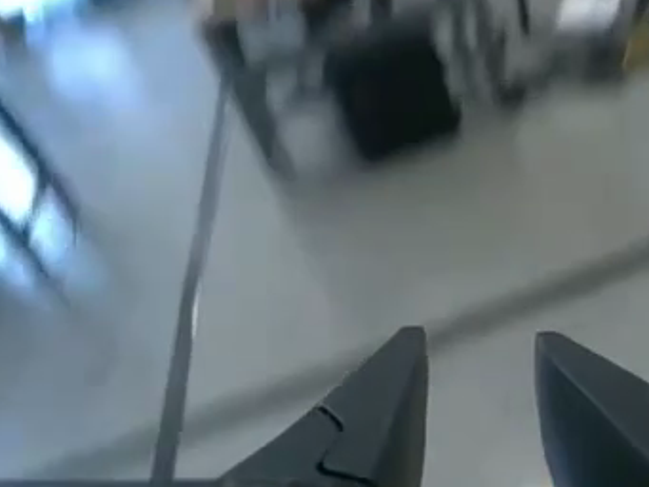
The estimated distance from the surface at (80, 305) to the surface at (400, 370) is 269 centimeters.
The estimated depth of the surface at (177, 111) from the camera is 403 centimeters.
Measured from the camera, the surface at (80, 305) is 259 centimeters away.
